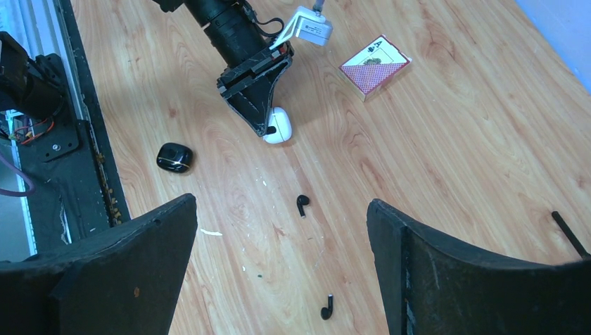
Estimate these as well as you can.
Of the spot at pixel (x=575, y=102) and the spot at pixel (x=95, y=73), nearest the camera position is the spot at pixel (x=575, y=102).
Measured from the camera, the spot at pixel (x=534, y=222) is 409 mm away.
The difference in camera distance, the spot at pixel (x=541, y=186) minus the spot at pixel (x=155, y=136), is -71 mm.
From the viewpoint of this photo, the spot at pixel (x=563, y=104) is 444 mm away.
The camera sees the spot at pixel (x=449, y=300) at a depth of 71 mm.
